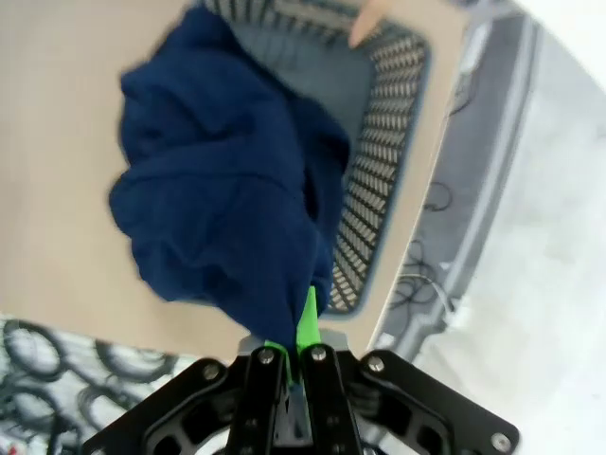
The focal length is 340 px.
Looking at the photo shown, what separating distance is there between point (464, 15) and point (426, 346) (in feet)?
5.35

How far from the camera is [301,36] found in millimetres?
357

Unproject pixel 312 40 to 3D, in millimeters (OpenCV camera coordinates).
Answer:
(13, -232, 361)

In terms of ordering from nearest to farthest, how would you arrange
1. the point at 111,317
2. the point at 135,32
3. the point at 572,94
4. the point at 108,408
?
the point at 135,32, the point at 111,317, the point at 108,408, the point at 572,94

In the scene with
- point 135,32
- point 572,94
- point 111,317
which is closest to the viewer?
point 135,32

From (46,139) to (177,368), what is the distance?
0.51 m

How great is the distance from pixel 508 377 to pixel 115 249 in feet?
4.89

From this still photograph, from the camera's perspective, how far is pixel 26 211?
361 mm

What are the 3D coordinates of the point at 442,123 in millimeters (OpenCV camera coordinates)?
(193, -155, 428)

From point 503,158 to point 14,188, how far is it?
181.5 cm

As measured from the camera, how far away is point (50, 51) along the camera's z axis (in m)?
0.30

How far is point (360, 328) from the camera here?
519mm

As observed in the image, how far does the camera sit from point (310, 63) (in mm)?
371

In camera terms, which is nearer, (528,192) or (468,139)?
(528,192)

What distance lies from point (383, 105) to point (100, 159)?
1.122ft

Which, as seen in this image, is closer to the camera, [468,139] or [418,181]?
[418,181]

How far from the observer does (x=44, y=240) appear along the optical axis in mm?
381

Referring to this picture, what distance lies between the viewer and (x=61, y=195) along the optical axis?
367 millimetres

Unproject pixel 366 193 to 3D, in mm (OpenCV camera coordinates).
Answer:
(71, -47, 372)

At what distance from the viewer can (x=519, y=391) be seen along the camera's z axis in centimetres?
110.9

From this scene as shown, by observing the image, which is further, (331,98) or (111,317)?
(111,317)

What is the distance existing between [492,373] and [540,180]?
88.4cm

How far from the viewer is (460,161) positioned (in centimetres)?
146.1
